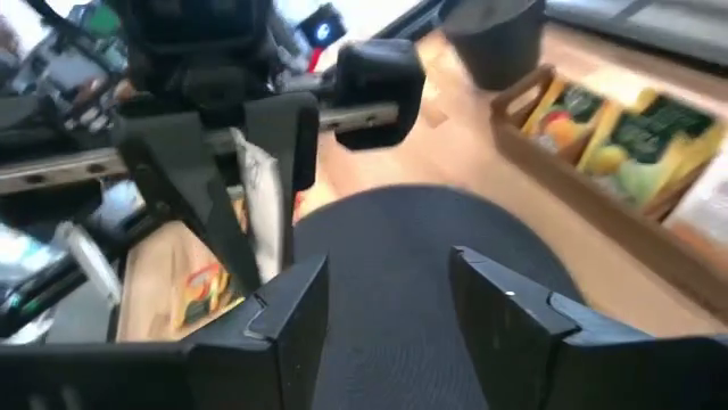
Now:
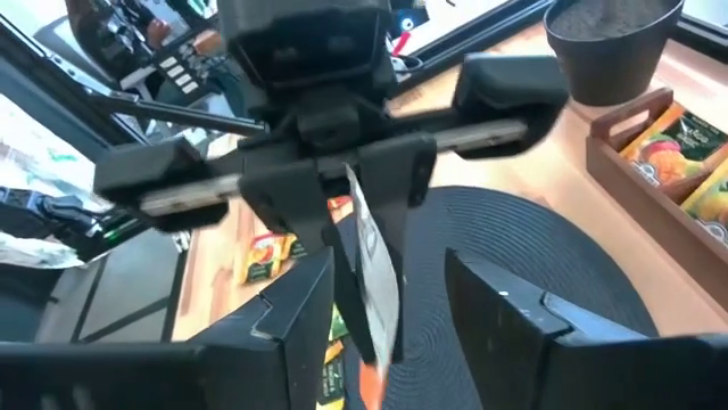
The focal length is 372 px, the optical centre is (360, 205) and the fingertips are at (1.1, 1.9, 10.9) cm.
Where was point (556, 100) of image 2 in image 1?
[416, 75]
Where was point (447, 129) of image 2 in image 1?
[329, 108]
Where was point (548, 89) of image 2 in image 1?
[408, 64]
